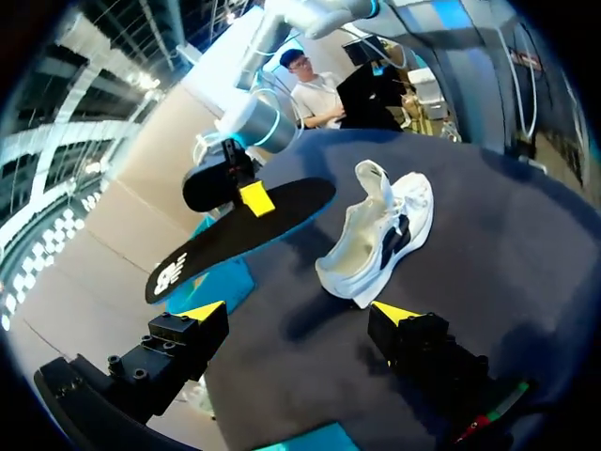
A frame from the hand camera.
The real-world distance between point (446, 216) and point (383, 334) is approximately 33.4 centimeters.
The real-world distance between point (388, 200) and point (441, 166) is approximately 25.3 centimeters.
The real-world distance between point (196, 262) and point (351, 333) is approximately 27.7 centimeters.
Point (446, 216) lies at roughly 30.4 centimeters from the camera.
